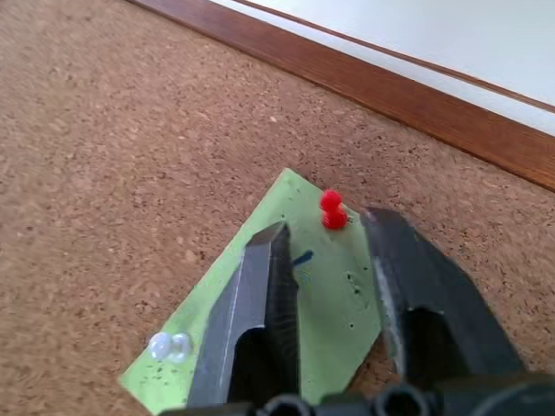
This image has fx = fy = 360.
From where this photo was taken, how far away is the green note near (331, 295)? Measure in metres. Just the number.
0.11
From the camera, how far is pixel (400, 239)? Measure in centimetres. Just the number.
8
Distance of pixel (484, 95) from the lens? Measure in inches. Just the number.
6
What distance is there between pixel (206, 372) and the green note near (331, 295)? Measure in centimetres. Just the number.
5
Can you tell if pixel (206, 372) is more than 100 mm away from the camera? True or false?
False
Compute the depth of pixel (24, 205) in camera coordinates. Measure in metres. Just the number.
0.14
